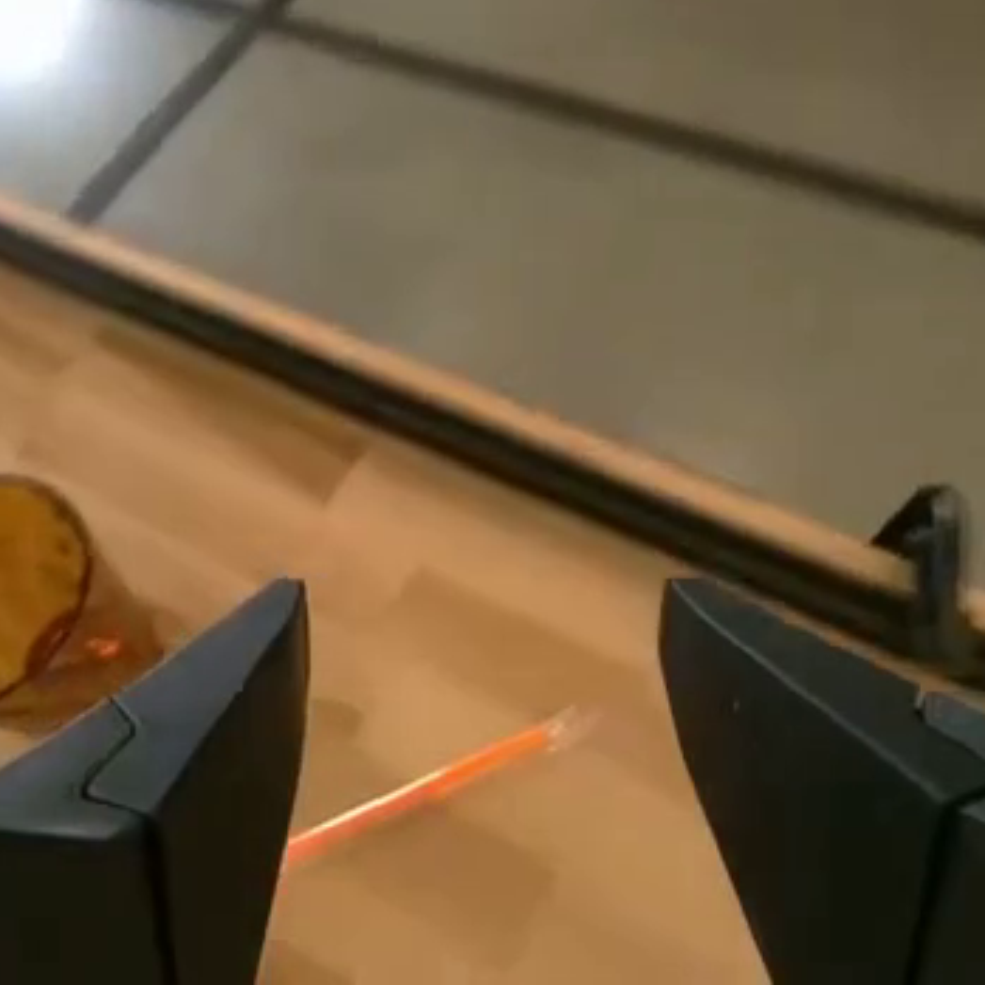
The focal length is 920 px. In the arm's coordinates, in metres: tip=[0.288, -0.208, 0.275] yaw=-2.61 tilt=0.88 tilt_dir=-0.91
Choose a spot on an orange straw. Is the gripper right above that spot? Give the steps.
Orange straw: at (551, 735)
Where the gripper would land: (566, 870)
Error right in the picture ≈ -0.003 m
Error up in the picture ≈ 0.053 m
Picture right, in the arm's axes = (cos(yaw), sin(yaw)) = (cos(-2.61), sin(-2.61)) = (-0.862, -0.507)
Picture up, in the arm's axes = (-sin(yaw), cos(yaw)) = (0.507, -0.862)
Move = error right · picture right + error up · picture up = -0.003 · (-0.862, -0.507) + 0.053 · (0.507, -0.862) = (0.029, -0.044) m
New position = tip + move = (0.288, -0.208) + (0.029, -0.044) = (0.317, -0.252) m
Length of the move = √(0.029² + (-0.044)²) = 0.053 m
Lined up (within 0.02 m)? 0.053 ≥ 0.02, so no
